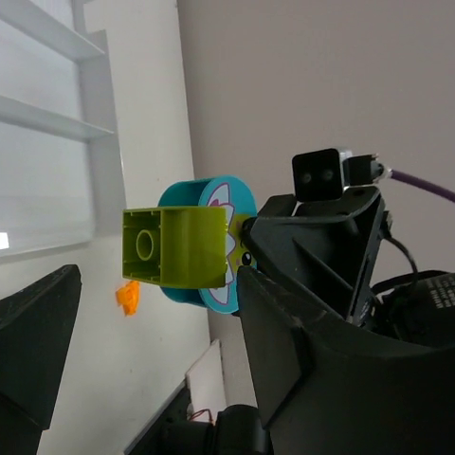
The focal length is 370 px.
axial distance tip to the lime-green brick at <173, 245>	0.6 cm.
